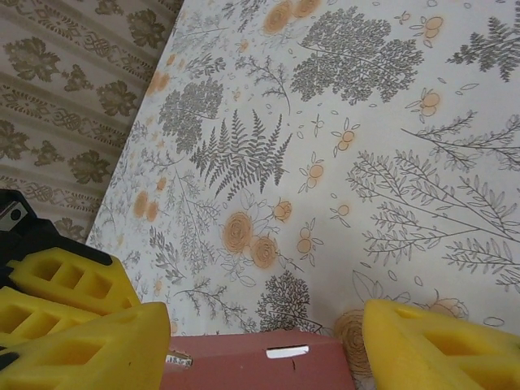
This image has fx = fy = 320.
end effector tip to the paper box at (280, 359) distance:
7.5 centimeters
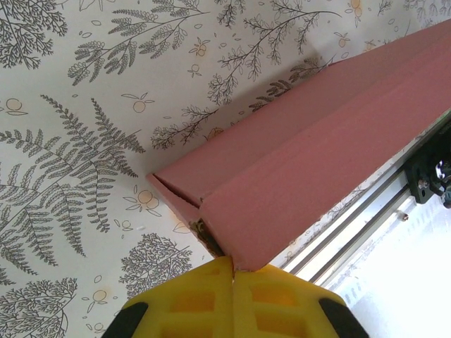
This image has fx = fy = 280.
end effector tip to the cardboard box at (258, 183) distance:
3.1 centimeters
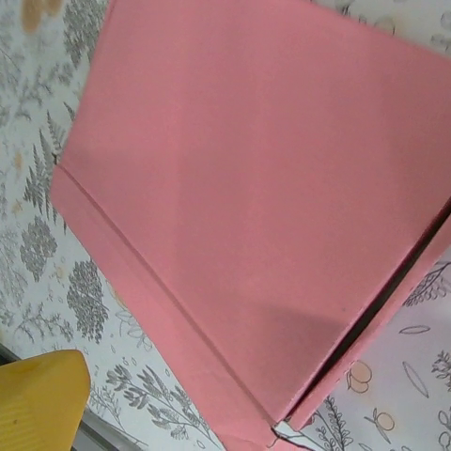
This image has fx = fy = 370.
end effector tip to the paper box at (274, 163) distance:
7.1 centimeters
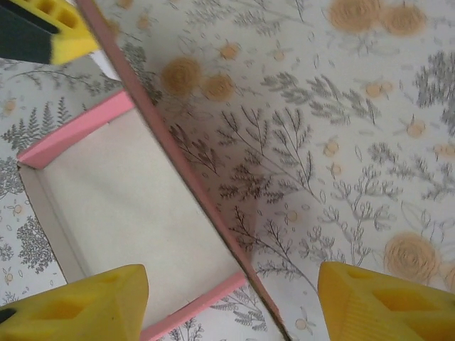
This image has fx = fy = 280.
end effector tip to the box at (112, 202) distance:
21.9 centimeters
